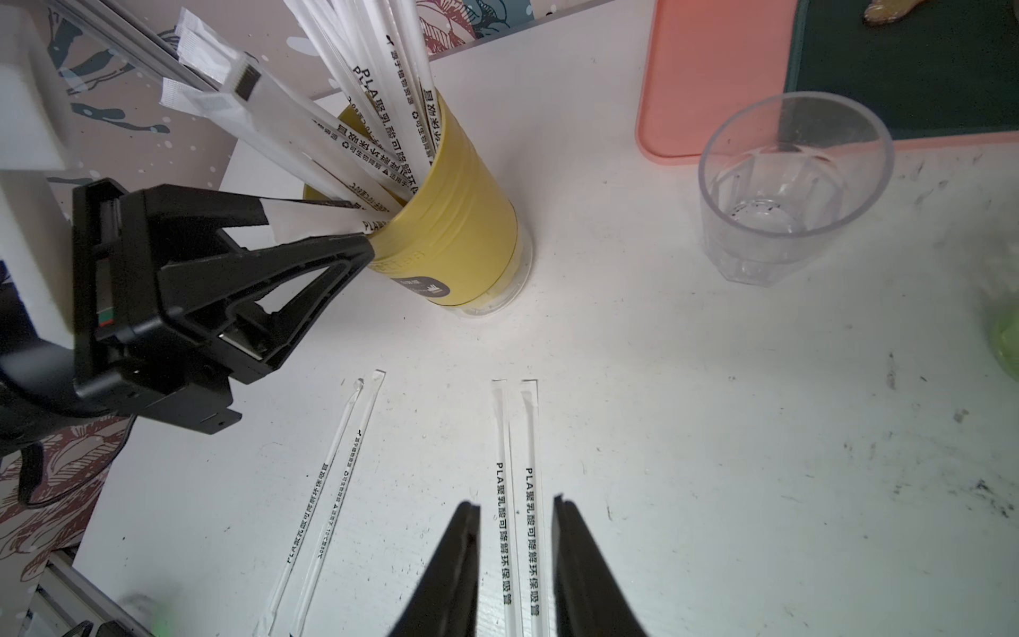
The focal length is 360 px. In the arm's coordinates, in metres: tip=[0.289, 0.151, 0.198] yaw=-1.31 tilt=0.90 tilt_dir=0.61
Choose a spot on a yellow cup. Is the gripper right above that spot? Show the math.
Yellow cup: pixel (454, 250)
Going straight down, the gripper lands at: (614, 483)
Gap right in the image ~ -0.077 m
Gap up in the image ~ 0.135 m
Image right, in the arm's axes = (cos(yaw), sin(yaw)) = (cos(-1.31), sin(-1.31)) = (0.258, -0.966)
Image up, in the arm's axes = (-sin(yaw), cos(yaw)) = (0.966, 0.258)
Move = gap right * image right + gap up * image up = -0.077 * (0.258, -0.966) + 0.135 * (0.966, 0.258) = (0.111, 0.109) m
New position = tip + move = (0.289, 0.151) + (0.111, 0.109) = (0.400, 0.260) m
Distance to move = sqrt(0.111**2 + 0.109**2) = 0.156 m
Lined up (within 0.02 m)? 0.156 >= 0.02, so no
